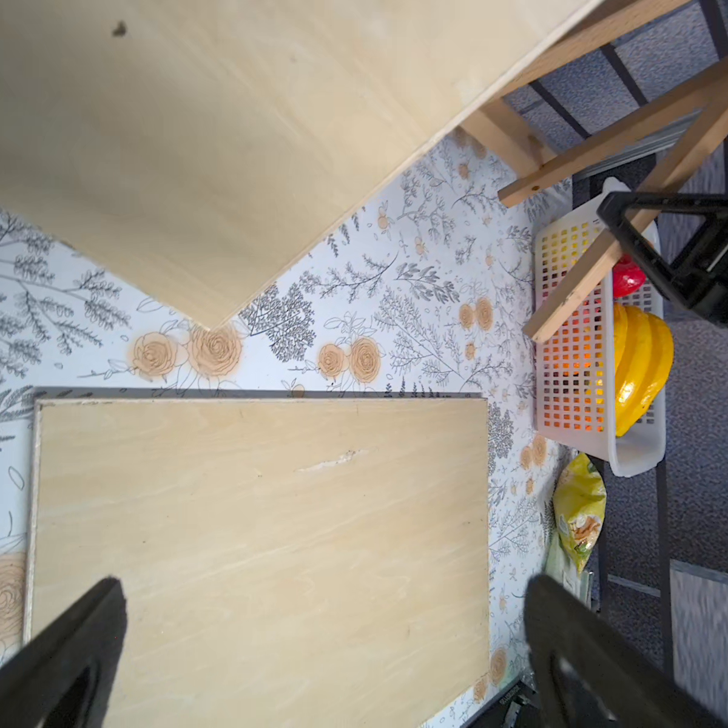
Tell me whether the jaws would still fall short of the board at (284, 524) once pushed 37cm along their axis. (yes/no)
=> no
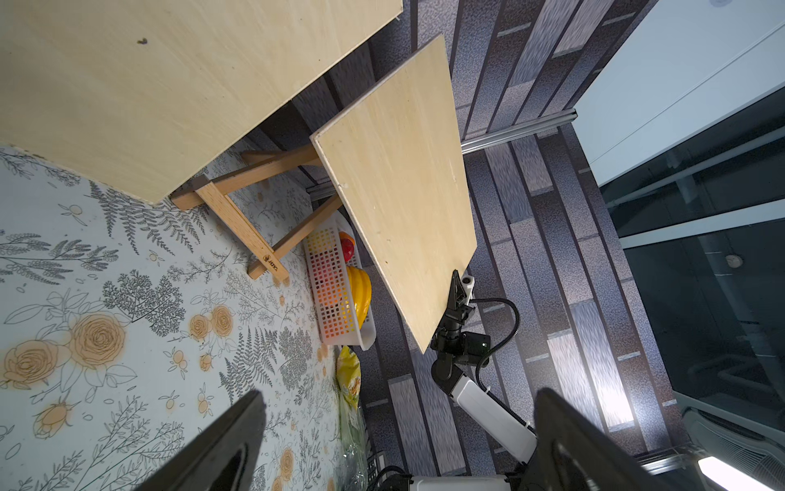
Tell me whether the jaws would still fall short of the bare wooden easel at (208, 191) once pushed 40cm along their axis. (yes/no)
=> no
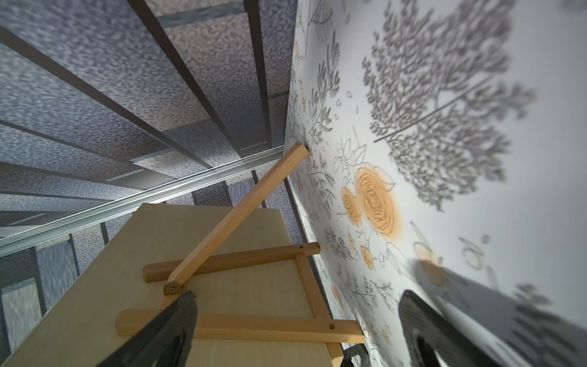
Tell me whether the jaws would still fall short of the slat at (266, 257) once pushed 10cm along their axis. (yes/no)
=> yes
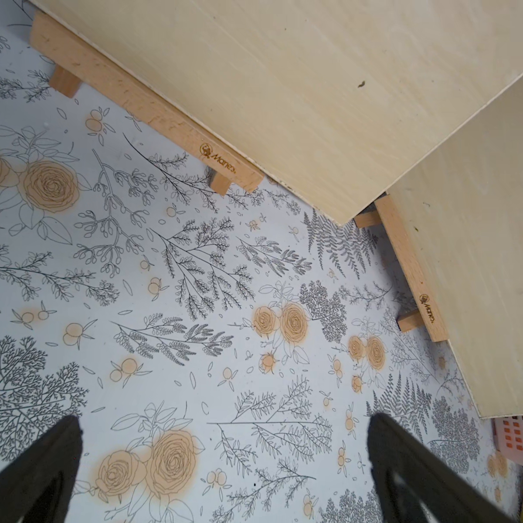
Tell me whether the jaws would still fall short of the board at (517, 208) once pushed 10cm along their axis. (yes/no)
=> yes
